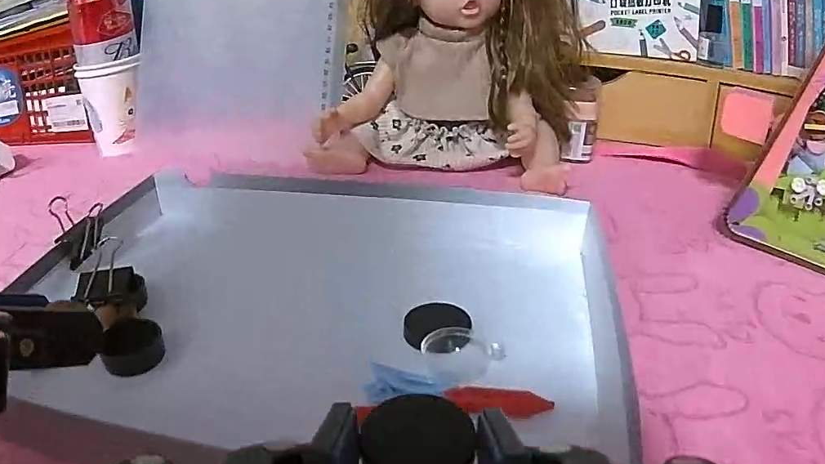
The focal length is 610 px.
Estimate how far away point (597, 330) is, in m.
0.289
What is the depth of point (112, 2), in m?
0.490
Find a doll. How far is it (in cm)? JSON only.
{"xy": [474, 75], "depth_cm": 47.7}
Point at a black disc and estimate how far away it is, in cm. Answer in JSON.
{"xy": [425, 319], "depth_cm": 30.3}
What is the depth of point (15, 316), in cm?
14.8
